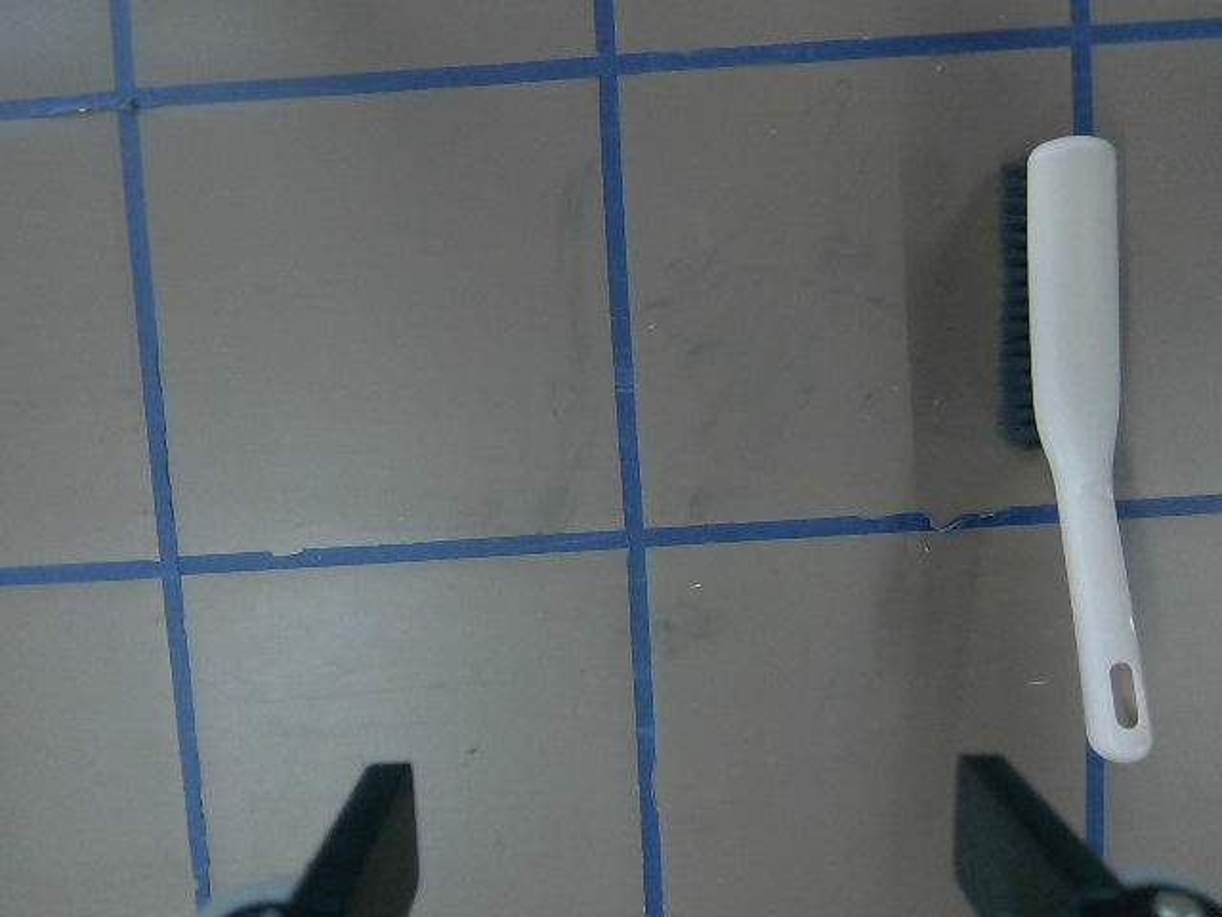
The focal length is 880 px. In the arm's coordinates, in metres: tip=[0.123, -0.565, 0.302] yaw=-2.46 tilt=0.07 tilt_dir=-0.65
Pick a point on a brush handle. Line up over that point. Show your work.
Brush handle: at (1072, 170)
Going straight down, the gripper lands at: (650, 555)
Offset right in the image ≈ 0.189 m
Offset up in the image ≈ 0.179 m
Image right, in the arm's axes = (cos(yaw), sin(yaw)) = (cos(-2.46), sin(-2.46)) = (-0.777, -0.630)
Image up, in the arm's axes = (-sin(yaw), cos(yaw)) = (0.630, -0.777)
Move = offset right × image right + offset up × image up = 0.189 × (-0.777, -0.630) + 0.179 × (0.630, -0.777) = (-0.034, -0.258) m
New position = tip + move = (0.123, -0.565) + (-0.034, -0.258) = (0.089, -0.823) m
Length of the move = √((-0.034)² + (-0.258)²) = 0.260 m
Lined up before moving (within 0.02 m)? 0.260 ≥ 0.02, so no
